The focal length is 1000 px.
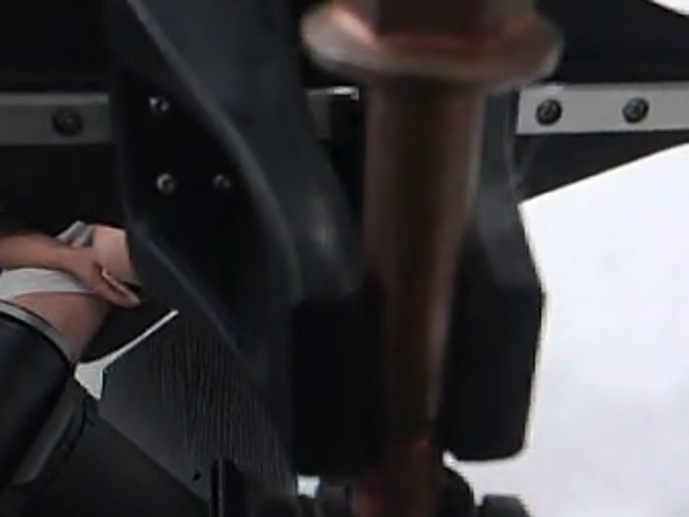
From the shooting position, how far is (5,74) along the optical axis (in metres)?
0.159

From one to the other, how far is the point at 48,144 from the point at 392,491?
9.1 centimetres

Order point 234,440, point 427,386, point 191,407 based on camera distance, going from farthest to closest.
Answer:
point 191,407 > point 234,440 > point 427,386

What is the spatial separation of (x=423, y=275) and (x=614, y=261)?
1.283 feet

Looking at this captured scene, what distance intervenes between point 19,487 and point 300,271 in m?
0.402

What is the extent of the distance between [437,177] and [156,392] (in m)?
0.619

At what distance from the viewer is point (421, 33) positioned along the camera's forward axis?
8.0cm

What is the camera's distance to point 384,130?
0.084 meters

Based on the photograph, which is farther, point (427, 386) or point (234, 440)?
point (234, 440)

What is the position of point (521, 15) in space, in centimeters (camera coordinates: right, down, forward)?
(1.4, -1.9, 8.1)

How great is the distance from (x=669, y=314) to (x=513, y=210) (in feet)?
1.104

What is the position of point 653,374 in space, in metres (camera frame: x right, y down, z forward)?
(0.124, 0.047, 0.397)

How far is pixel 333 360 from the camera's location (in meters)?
0.093

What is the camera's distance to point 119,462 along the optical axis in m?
0.487

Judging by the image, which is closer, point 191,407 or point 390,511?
point 390,511

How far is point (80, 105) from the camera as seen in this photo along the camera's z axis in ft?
0.530

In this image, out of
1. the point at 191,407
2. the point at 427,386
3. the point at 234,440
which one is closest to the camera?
the point at 427,386

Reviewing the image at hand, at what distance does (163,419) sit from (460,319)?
576 mm

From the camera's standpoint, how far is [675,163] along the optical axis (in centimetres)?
48.5

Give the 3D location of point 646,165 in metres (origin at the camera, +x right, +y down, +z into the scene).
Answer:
(0.151, -0.047, 0.498)

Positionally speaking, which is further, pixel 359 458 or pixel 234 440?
pixel 234 440

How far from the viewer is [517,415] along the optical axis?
0.326 ft

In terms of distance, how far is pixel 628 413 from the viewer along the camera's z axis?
39.1 cm
